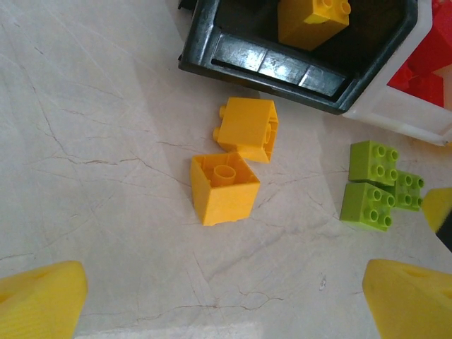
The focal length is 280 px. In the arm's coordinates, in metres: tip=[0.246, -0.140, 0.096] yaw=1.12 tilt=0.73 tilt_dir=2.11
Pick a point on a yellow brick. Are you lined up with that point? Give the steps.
Yellow brick: at (308, 22)
Spot straight below the gripper: (163, 247)
Error right in the image ≈ 0.083 m
Error up in the image ≈ 0.145 m
Image right, in the arm's axes = (cos(yaw), sin(yaw)) = (cos(1.12), sin(1.12)) = (0.436, 0.900)
Image up, in the arm's axes = (-sin(yaw), cos(yaw)) = (-0.900, 0.436)
Move = error right × image right + error up × image up = 0.083 × (0.436, 0.900) + 0.145 × (-0.900, 0.436) = (-0.094, 0.138) m
Goal = tip + move = (0.246, -0.140) + (-0.094, 0.138) = (0.152, -0.002) m
Distance to move = √((-0.094)² + 0.138²) = 0.167 m
Lined up (within 0.02 m)? 0.167 ≥ 0.02, so no
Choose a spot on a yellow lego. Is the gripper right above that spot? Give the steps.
Yellow lego: at (247, 132)
Spot straight below the gripper: (163, 247)
Error right in the image ≈ 0.043 m
Error up in the image ≈ 0.067 m
Image right, in the arm's axes = (cos(yaw), sin(yaw)) = (cos(1.12), sin(1.12)) = (0.436, 0.900)
Image up, in the arm's axes = (-sin(yaw), cos(yaw)) = (-0.900, 0.436)
Move = error right × image right + error up × image up = 0.043 × (0.436, 0.900) + 0.067 × (-0.900, 0.436) = (-0.042, 0.068) m
Goal = tip + move = (0.246, -0.140) + (-0.042, 0.068) = (0.204, -0.072) m
Distance to move = √((-0.042)² + 0.068²) = 0.080 m
Lined up (within 0.02 m)? 0.080 ≥ 0.02, so no
